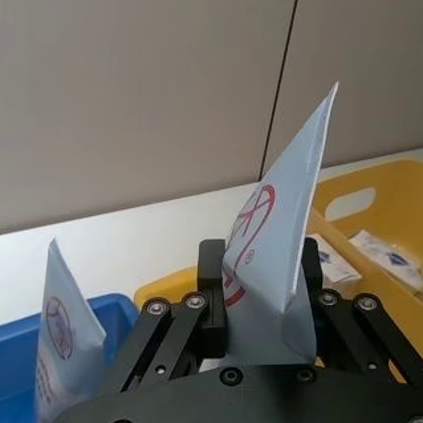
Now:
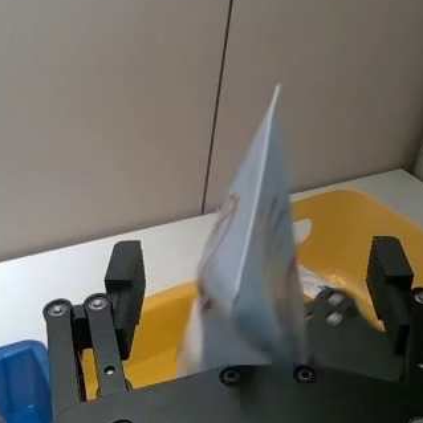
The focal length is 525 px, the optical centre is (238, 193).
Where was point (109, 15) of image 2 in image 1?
out of view
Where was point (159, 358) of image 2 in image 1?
hidden
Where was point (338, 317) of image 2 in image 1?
moved
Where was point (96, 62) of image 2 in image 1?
[171, 27]
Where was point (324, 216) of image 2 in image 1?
[387, 185]
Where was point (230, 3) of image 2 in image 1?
out of view
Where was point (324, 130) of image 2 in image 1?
[382, 100]
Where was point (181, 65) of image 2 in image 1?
[250, 31]
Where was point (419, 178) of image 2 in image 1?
out of view
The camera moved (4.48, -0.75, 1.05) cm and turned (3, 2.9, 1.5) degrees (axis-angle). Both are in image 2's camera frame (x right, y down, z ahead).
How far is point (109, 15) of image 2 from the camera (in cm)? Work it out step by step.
Match in image 1: out of view, so can't triangulate
Depth by eye ≈ 52.2 cm
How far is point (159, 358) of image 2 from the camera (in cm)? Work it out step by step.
Match in image 1: hidden, so can't triangulate
Depth by eye ≈ 50.3 cm
